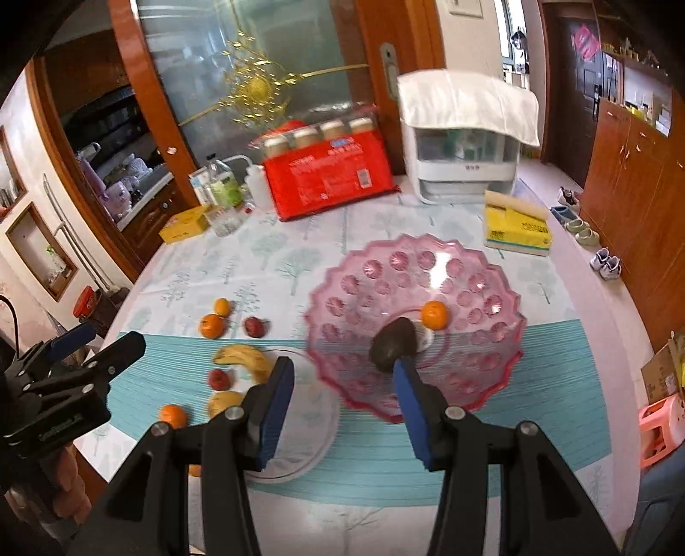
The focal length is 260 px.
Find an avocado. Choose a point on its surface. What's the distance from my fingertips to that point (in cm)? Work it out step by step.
Where the fingertips would meet: pixel (345, 366), depth ≈ 12.9 cm
Avocado: pixel (396, 340), depth ≈ 30.2 cm
Forward = object depth - fingertip depth = 30.2 - 12.9 = 17.3 cm
Right of the fingertips ≈ 6.1 cm
Down from the fingertips ≈ 1.8 cm
Total distance = sqrt(forward^2 + right^2 + down^2) = sqrt(17.3^2 + 6.1^2 + 1.8^2) = 18.4 cm
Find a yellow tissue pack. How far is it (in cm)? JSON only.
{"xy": [510, 230], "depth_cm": 38.8}
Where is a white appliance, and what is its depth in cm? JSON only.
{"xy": [467, 124], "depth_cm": 36.1}
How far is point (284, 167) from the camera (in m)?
0.525
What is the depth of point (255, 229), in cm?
62.3
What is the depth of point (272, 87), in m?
0.518
